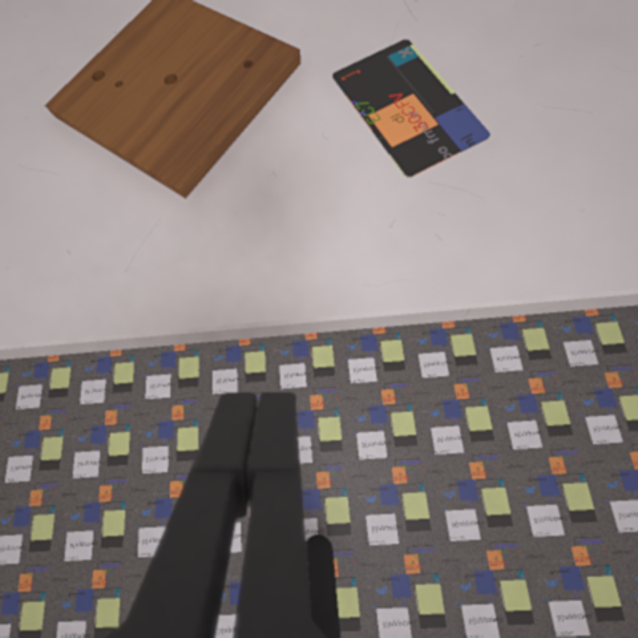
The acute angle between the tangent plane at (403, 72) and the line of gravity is 90 deg.
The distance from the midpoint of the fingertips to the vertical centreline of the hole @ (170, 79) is 7.9 in.
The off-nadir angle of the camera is 14 deg.
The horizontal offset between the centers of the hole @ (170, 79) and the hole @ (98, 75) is 1.9 in.
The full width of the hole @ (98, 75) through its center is 0.3 in.
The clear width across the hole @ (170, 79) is 0.3 in.
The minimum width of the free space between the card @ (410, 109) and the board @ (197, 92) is 0.9 in.
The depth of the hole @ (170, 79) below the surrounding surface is 0.2 in.
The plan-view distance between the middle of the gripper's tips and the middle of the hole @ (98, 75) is 9.0 in.
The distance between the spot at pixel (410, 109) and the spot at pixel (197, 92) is 4.9 in.
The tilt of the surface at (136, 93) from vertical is 90 deg.
